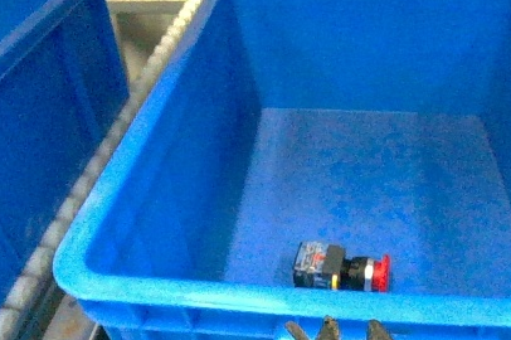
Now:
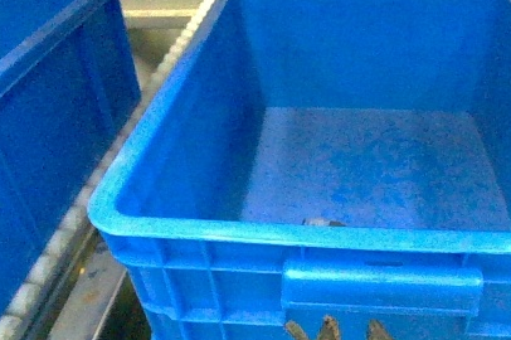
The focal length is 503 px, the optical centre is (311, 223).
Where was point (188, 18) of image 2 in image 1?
[181, 3]
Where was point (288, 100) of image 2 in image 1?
[285, 100]
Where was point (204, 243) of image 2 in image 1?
[185, 308]
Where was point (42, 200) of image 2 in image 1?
[20, 217]
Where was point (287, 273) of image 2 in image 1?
out of view
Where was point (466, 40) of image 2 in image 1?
[476, 40]
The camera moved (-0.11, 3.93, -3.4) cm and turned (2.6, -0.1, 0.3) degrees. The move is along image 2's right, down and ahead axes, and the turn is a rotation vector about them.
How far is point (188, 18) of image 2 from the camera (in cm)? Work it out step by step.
In image 1: (181, 3)
Lens distortion: small
With the camera's turn undone = (181, 3) rotated by (-2.6, 0.1, -0.3) degrees = (183, 30)
Disparity in y = 30 - 18 = 12 px
Pixels from centre = 30 - 223 = -193 px
Depth = (focal length * move down - pixels from centre * move ahead) / disparity = (503 * 3.93 - (-193) * (-3.4)) / 12 = (1976.79 - 656.2) / 12 = 1320.59 / 12 = 110.0 cm
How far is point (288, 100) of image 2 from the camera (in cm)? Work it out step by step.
In image 1: (285, 100)
Lens distortion: small
With the camera's turn undone = (285, 100) rotated by (-2.6, 0.1, -0.3) degrees = (286, 124)
Disparity in y = 124 - 100 = 24 px
Pixels from centre = 124 - 223 = -99 px
Depth = (focal length * move down - pixels from centre * move ahead) / disparity = (503 * 3.93 - (-99) * (-3.4)) / 24 = (1976.79 - 336.6) / 24 = 1640.19 / 24 = 68.3 cm
